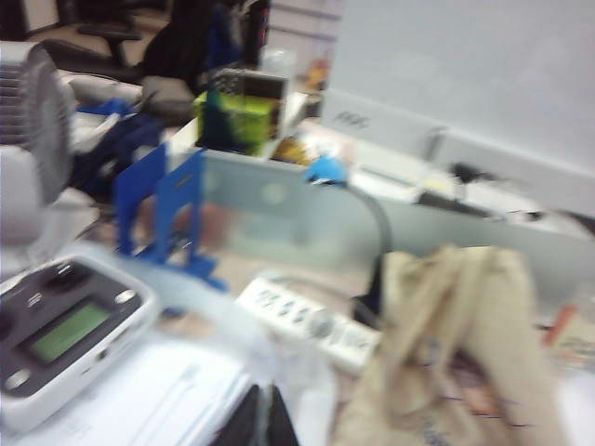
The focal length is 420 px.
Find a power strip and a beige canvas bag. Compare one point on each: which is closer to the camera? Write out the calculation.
Power strip: at (294, 316), depth ≈ 57.2 cm
Beige canvas bag: at (459, 375), depth ≈ 51.5 cm
Depths: 51.5 < 57.2
Answer: beige canvas bag
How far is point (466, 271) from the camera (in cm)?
48.8
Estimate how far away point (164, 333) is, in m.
0.497
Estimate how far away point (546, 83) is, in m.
0.641
